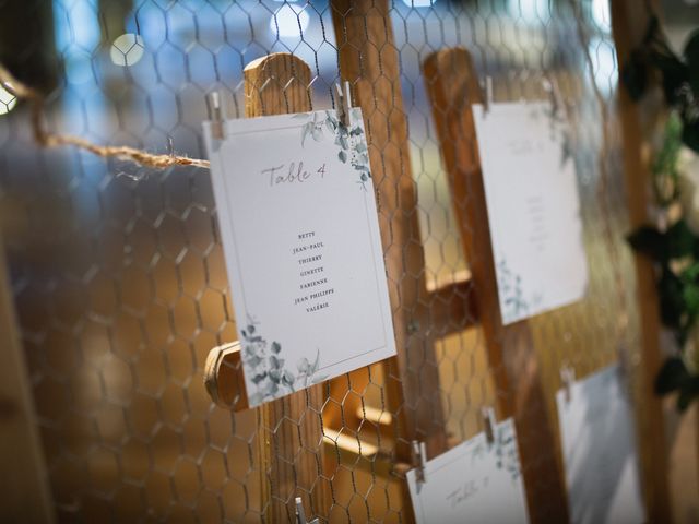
straight-line distance the blurred background card seen at column 532, row 207 to the white card seen at column 300, row 248 ... 21.0 cm
nearer of the white card seen at column 300, row 248 and the blurred background card seen at column 532, row 207 ... the white card
deeper object, the wooden clothespin seen at column 215, row 114 vs the surface at column 576, row 388 ... the surface at column 576, row 388
the surface at column 589, row 356 range from camera ... 75.6 cm
